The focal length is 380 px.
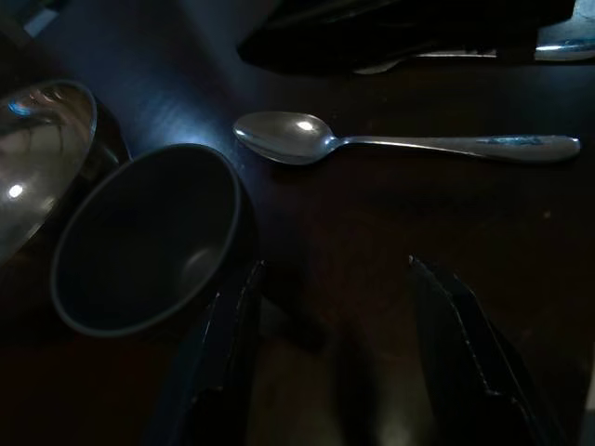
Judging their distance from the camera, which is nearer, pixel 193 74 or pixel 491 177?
pixel 491 177

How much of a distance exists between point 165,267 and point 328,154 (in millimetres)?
120

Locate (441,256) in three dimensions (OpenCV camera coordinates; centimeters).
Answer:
(6.8, 1.7, 18.1)

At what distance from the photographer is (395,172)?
21.5cm

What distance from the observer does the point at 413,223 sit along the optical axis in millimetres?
195

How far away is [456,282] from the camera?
90 millimetres

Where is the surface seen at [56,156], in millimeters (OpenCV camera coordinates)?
(-179, -47, 274)

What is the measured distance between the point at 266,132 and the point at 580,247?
0.180m

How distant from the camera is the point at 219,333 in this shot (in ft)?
0.248

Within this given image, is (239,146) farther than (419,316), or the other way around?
(239,146)

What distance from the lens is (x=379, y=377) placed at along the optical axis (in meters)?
0.161

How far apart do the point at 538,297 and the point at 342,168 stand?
124mm

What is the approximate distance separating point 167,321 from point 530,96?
21.9cm

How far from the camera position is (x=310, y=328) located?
184mm

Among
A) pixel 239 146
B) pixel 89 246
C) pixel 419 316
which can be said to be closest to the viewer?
pixel 419 316

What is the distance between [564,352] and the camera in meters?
0.142

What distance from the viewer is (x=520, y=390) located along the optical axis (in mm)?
65

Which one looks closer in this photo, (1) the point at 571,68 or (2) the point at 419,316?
(2) the point at 419,316

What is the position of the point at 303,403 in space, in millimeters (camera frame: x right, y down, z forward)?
(2, 82, 167)

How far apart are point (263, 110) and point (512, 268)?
0.200 metres

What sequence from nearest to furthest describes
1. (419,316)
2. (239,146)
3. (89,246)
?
(419,316)
(89,246)
(239,146)

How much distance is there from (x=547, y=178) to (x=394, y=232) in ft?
0.253

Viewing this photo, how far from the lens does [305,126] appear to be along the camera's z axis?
0.792 ft
